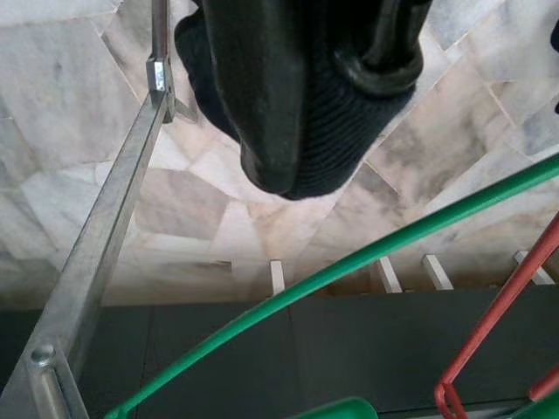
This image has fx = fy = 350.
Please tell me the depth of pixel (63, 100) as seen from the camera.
29.6 inches
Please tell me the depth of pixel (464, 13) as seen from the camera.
28.3 inches
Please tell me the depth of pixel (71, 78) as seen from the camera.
28.4 inches
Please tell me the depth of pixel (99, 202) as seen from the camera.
9.1 inches
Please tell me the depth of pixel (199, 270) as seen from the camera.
45.9 inches
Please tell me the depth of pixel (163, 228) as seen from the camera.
40.1 inches
